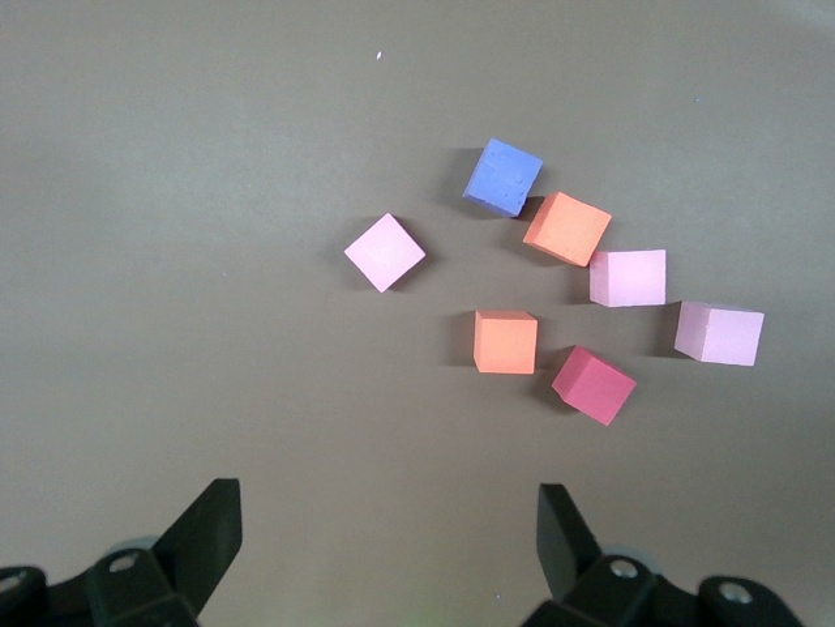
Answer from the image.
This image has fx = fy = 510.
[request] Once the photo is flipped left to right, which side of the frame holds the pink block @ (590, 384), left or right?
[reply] left
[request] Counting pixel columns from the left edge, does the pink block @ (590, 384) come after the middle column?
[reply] yes
